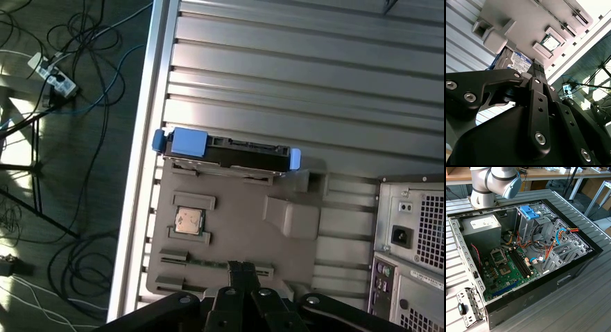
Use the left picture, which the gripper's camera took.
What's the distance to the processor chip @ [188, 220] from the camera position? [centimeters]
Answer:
35.7 centimeters
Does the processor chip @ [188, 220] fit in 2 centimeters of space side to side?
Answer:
no
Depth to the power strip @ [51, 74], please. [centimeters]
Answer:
117.0 centimeters
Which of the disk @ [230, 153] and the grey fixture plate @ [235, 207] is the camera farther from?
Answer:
the grey fixture plate
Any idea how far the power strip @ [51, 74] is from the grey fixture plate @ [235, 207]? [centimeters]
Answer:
119.5 centimeters
